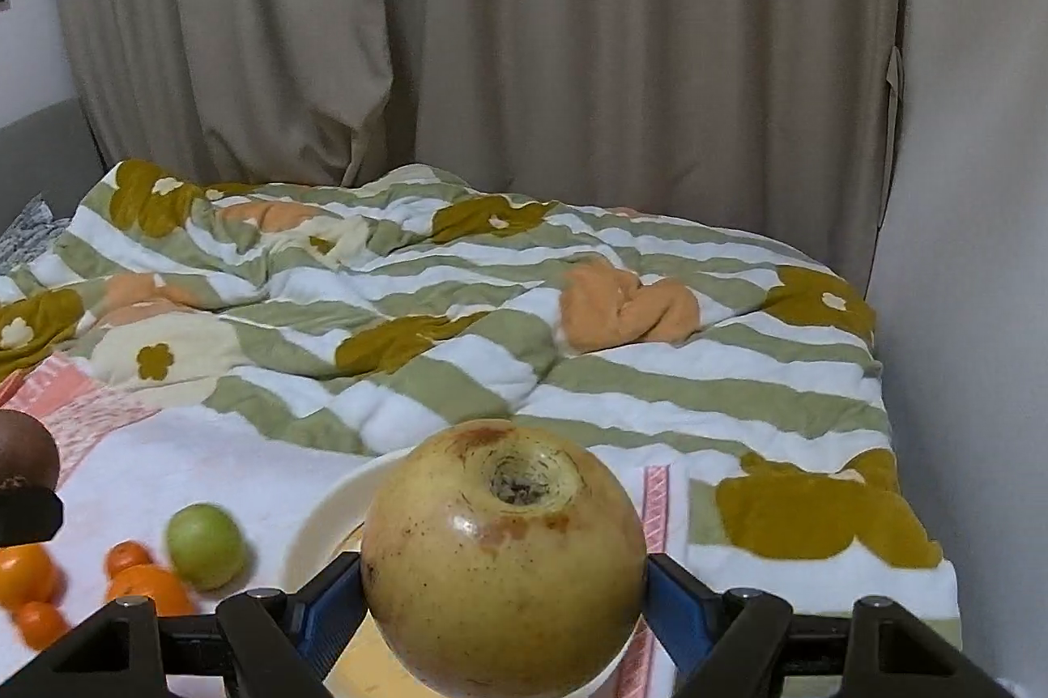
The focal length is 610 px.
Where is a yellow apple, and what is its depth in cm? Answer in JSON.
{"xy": [504, 561], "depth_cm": 10.8}
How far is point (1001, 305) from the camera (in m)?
0.612
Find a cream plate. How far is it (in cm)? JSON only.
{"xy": [318, 525], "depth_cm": 35.1}
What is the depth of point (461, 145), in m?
1.358
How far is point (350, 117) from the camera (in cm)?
121.3
